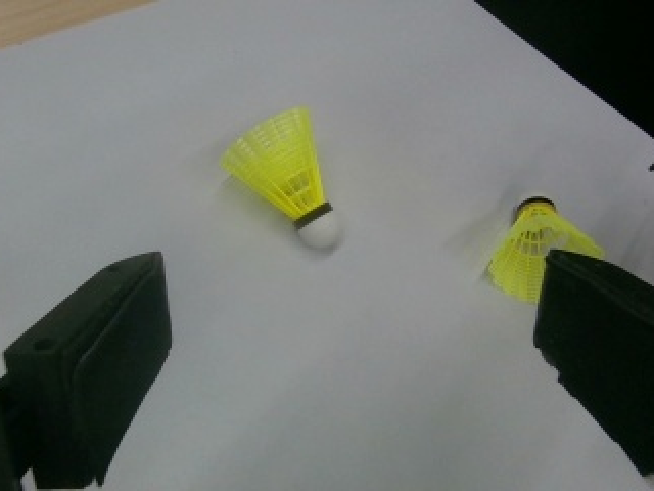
Q: Depth of the spot at x=99, y=354 from the viewer? Use centimetres. Format: JSON
A: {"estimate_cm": 7}
Q: Determine whether the white cork at x=319, y=230 is located at a distance greater than 60 centimetres from the camera. Format: JSON
A: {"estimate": false}
Q: For this image, determine the depth of the spot at x=630, y=305. Use centimetres. Format: JSON
A: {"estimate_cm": 7}
Q: The spot at x=174, y=95 or the spot at x=309, y=232, farther from camera? Format: JSON
A: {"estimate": "spot at x=174, y=95"}
Q: The spot at x=211, y=91 vs the spot at x=597, y=95: is the first one nearer the camera? Format: JSON
A: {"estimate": true}
Q: How far back from the lens is the spot at x=336, y=387? Use centimetres. Format: JSON
A: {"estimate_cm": 25}
Q: How far from the spot at x=336, y=387 is the white cork at x=319, y=230? Use centimetres. Format: JSON
A: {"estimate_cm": 9}
Q: how far away is the spot at x=99, y=354 from the spot at x=309, y=232
Use centimetres. Format: JSON
A: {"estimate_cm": 20}
